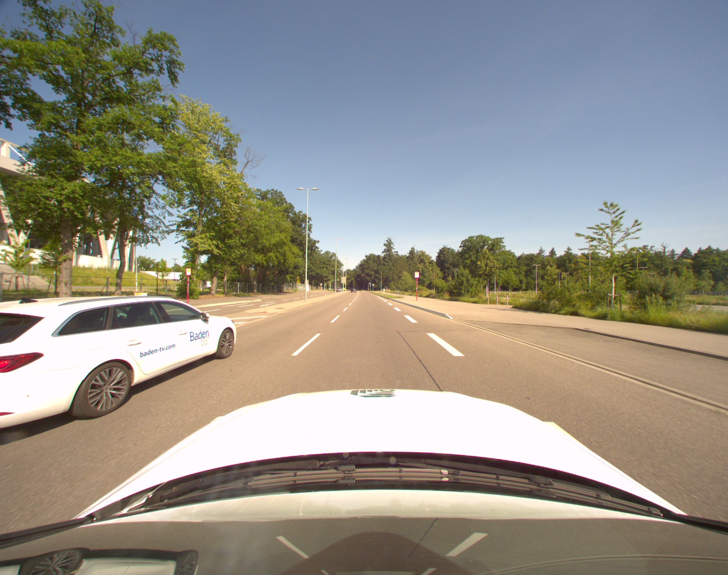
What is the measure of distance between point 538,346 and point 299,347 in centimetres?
622

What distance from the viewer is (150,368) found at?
13.1ft

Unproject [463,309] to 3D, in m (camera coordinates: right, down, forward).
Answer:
(6.20, 1.56, 18.01)

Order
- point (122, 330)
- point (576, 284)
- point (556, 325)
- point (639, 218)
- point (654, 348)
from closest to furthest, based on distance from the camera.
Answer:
point (122, 330) < point (654, 348) < point (556, 325) < point (639, 218) < point (576, 284)

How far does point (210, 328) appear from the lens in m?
5.54

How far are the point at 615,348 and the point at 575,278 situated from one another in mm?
14579

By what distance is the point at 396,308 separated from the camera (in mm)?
19783

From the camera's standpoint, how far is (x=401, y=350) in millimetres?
6535

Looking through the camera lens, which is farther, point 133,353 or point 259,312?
point 259,312

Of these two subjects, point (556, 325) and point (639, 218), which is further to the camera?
point (639, 218)

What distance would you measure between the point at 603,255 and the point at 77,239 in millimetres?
34110

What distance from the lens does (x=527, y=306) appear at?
19.3 m

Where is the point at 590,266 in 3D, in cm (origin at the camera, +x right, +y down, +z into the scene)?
(1286, -114, 1584)

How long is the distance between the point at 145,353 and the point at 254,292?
48535 mm

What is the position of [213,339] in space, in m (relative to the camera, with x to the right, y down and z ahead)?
(-3.19, 1.09, 5.56)

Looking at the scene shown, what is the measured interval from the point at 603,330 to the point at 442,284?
103 feet

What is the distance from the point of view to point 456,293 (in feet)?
120

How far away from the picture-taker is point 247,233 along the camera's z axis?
36.6 meters

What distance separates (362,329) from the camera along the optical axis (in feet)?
33.5

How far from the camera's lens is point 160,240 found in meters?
25.6

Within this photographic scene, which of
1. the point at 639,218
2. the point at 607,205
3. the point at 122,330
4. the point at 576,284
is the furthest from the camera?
the point at 576,284

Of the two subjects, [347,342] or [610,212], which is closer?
[347,342]

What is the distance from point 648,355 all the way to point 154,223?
32711mm
